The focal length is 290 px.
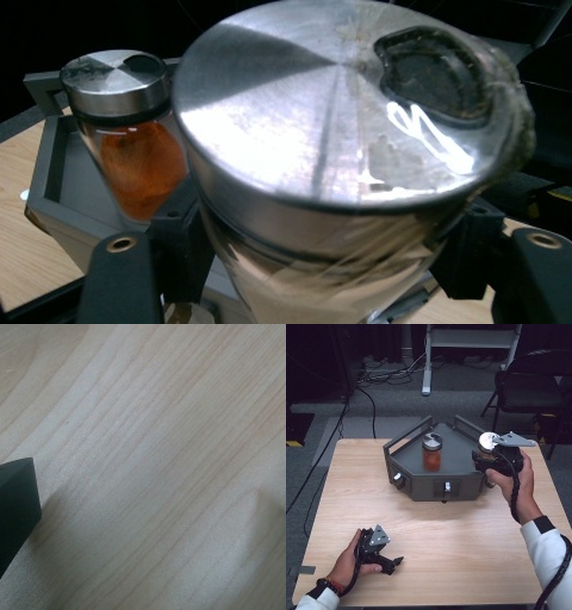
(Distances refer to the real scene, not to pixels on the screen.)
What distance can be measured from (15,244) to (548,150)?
1.074 m

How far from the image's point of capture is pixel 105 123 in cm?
18.1

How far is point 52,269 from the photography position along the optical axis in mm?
295

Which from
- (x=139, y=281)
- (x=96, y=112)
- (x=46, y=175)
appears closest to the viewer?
(x=139, y=281)

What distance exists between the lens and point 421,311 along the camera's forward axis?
298 millimetres

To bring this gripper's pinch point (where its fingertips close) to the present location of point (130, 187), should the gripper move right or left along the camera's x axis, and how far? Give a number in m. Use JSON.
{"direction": "left", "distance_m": 0.120}

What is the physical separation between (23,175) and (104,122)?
30.0 cm

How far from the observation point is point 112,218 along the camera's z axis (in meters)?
0.245

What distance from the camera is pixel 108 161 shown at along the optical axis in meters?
0.198

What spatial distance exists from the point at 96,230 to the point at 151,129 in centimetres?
8.8

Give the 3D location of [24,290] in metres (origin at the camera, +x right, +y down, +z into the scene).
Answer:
(-0.248, 0.123, 0.278)

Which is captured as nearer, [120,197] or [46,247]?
[120,197]

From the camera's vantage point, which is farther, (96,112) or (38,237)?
(38,237)

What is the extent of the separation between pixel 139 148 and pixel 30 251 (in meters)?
0.228

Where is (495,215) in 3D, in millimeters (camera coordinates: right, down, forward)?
(50, 13, 69)

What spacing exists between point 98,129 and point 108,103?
0.021 m

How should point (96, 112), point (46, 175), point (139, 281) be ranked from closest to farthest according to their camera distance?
point (139, 281) < point (96, 112) < point (46, 175)

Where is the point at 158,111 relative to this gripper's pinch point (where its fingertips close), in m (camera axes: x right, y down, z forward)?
(-0.092, -0.039, 0.079)

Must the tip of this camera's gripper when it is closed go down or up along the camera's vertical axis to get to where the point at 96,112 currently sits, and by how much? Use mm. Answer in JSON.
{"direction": "up", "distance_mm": 36}

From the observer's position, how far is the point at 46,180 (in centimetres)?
23.9

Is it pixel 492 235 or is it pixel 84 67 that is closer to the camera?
pixel 492 235

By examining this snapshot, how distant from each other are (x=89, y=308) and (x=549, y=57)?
1048 millimetres

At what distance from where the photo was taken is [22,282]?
0.283 m

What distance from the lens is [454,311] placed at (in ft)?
0.989

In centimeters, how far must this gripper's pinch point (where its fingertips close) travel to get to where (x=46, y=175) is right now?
24.5

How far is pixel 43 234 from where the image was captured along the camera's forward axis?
1.053 feet

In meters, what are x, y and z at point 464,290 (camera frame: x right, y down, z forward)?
(0.047, 0.034, 0.076)
